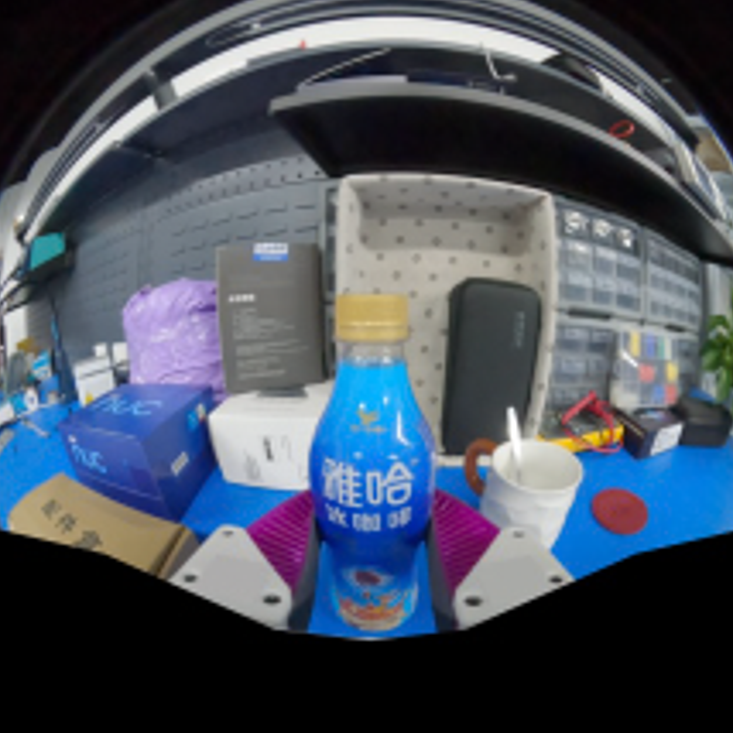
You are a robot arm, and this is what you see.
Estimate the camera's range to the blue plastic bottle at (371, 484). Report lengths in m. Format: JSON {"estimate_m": 0.097}
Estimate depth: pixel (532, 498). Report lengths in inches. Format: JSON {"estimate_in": 6.7}
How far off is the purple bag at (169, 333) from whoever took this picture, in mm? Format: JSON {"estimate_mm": 373}
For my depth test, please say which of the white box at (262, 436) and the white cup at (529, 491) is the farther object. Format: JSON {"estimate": "white box"}
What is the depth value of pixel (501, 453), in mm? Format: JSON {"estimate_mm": 231}
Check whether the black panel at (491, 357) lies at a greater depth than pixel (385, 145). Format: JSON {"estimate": false}
